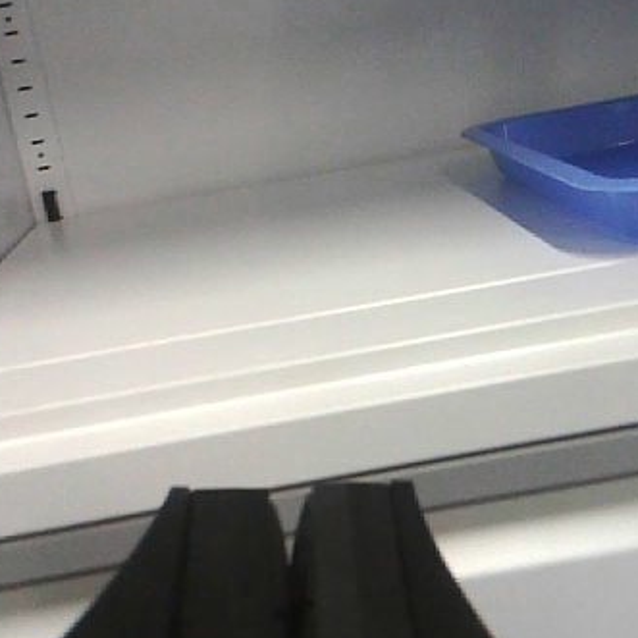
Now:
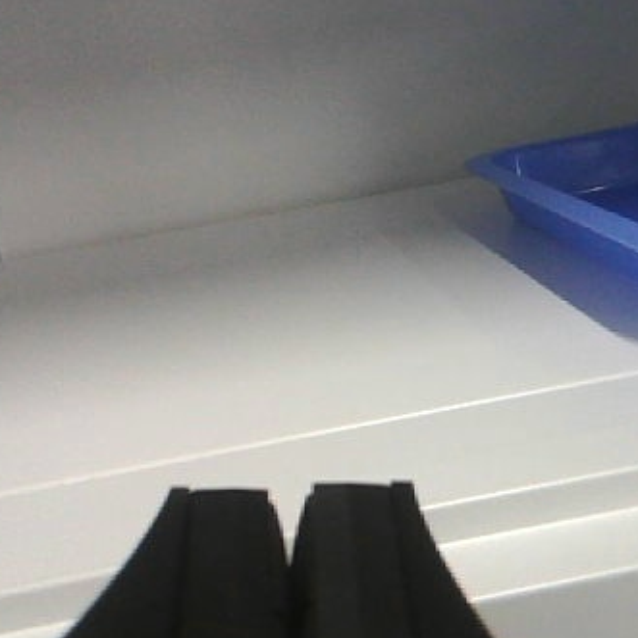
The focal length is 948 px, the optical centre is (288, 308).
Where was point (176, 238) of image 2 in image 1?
[222, 197]
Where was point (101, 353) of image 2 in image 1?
[171, 272]
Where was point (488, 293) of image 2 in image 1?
[470, 227]
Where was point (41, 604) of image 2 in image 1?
[151, 401]
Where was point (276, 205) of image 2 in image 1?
[306, 171]
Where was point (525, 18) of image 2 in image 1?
[519, 13]
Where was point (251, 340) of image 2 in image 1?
[287, 261]
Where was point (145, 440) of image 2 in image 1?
[211, 319]
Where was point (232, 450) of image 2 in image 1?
[274, 322]
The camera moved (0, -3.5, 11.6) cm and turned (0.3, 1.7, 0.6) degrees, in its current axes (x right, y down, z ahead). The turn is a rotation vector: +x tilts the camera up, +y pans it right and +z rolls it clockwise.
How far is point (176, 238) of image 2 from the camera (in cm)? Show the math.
Same point in image 1: (222, 197)
Lens distortion: small
Without the rotation = (222, 197) rotated by (-0.3, -1.7, -0.6) degrees = (193, 203)
Parallax in y = 203 - 238 = -35 px
Pixels from centre = 203 - 308 = -105 px
Depth = (focal length * move down - pixels from centre * move ahead) / parallax = (948 * (-3.5) - (-105) * 11.6) / (-35) = (-3318 - (-1218)) / (-35) = -2100 / (-35) = 60.0 cm
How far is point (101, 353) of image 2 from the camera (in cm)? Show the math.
Same point in image 1: (171, 272)
Lens distortion: small
Without the rotation = (171, 272) rotated by (-0.3, -1.7, -0.6) degrees = (142, 278)
Parallax in y = 278 - 353 = -75 px
Pixels from centre = 278 - 308 = -30 px
Depth = (focal length * move down - pixels from centre * move ahead) / parallax = (948 * (-3.5) - (-30) * 11.6) / (-75) = (-3318 - (-348)) / (-75) = -2970 / (-75) = 39.6 cm
